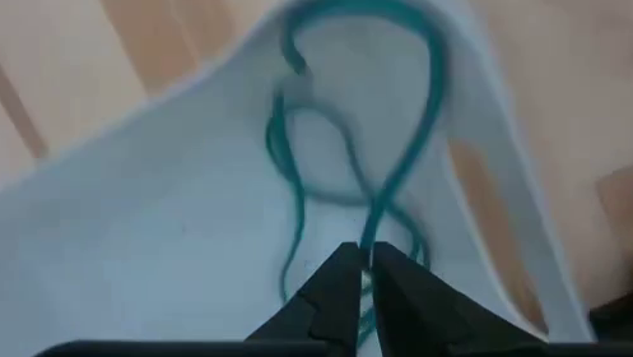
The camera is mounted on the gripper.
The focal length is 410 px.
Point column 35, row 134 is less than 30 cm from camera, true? yes
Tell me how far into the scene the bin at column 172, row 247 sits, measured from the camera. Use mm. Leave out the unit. 151
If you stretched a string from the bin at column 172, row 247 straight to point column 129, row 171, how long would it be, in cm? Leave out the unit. 3.1
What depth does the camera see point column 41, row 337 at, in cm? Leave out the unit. 15.3
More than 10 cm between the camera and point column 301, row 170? yes
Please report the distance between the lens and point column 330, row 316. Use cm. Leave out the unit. 6.5
